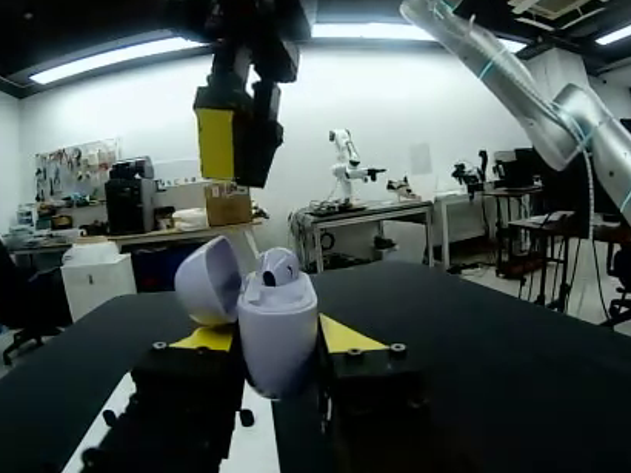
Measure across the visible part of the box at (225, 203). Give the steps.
Real span: about 33.1 cm
Opposite edges: (207, 206), (250, 200)
Apparent span = sqrt((250 - 207)^2 + (206 - 200)^2) = 43 px
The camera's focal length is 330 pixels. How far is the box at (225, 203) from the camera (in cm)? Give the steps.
Depth = focal length * real span / apparent span = 330 * 33.1 / 43 = 254.0 cm
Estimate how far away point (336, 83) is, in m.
3.16
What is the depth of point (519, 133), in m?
3.25
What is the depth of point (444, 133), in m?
3.18
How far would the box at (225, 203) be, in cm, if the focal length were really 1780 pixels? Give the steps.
Depth = focal length * real span / apparent span = 1780 * 33.1 / 43 = 1370.2 cm
